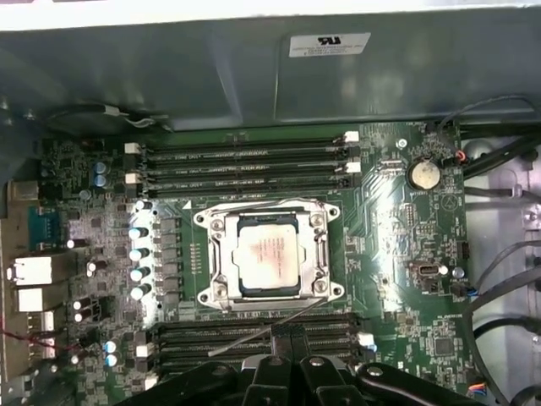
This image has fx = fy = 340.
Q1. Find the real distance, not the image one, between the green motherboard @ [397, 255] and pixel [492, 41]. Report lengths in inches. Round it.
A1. 6 inches

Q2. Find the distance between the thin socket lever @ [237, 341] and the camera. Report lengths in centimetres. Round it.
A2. 23 centimetres

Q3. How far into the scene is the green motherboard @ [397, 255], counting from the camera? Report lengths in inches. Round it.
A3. 9 inches

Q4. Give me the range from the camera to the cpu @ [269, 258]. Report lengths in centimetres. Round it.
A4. 23 centimetres

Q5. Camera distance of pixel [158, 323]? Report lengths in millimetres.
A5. 235 millimetres

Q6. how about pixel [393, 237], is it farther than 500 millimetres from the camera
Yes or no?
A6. no

